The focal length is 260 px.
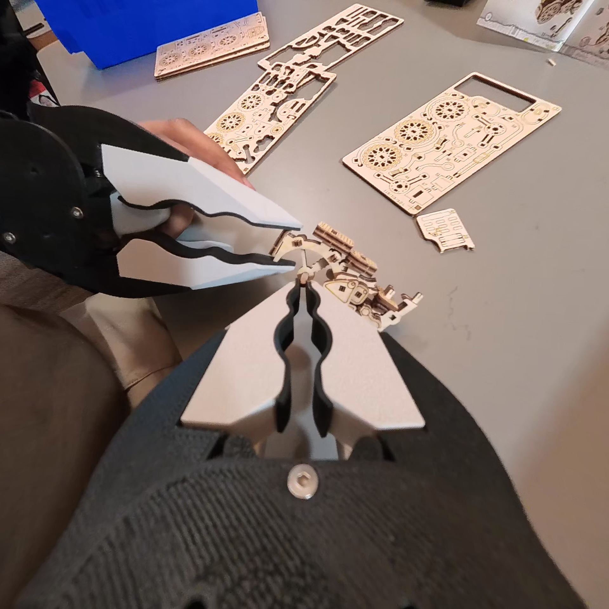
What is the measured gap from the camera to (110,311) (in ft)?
1.01

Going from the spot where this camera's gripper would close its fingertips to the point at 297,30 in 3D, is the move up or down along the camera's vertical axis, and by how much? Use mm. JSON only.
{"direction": "up", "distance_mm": 362}

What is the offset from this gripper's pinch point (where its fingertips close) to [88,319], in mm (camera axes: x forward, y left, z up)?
(160, 265, -32)

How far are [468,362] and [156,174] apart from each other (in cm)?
20.0

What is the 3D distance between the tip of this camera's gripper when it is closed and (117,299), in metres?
0.29

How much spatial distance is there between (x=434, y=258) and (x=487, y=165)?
0.328ft

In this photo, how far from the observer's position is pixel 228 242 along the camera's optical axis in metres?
0.22

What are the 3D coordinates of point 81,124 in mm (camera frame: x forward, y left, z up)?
(118, 103, 83)

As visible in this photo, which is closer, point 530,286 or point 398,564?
point 398,564

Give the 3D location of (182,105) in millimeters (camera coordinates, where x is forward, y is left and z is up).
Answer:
(324, 155, 252)

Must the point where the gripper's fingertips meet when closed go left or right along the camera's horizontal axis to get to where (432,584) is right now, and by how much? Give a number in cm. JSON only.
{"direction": "right", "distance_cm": 1.9}

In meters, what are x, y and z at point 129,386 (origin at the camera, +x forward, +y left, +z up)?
(0.246, 0.168, -0.079)

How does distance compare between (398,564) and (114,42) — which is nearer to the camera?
(398,564)

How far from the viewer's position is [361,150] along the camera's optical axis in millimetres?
236

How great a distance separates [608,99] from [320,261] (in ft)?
0.96

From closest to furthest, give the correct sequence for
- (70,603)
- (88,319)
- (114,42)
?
(70,603)
(88,319)
(114,42)

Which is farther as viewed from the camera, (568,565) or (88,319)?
(88,319)

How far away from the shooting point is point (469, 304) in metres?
0.17

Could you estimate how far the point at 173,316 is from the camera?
0.20m

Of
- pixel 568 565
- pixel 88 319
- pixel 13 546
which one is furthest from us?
pixel 88 319

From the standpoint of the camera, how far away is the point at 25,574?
0.435 ft

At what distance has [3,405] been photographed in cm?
16.7

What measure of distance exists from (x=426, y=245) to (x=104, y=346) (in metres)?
0.33

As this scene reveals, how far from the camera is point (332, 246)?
0.466ft

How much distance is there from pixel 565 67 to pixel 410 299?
29.9 cm

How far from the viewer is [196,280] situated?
15.1cm

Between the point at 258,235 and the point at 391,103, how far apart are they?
19.7 cm
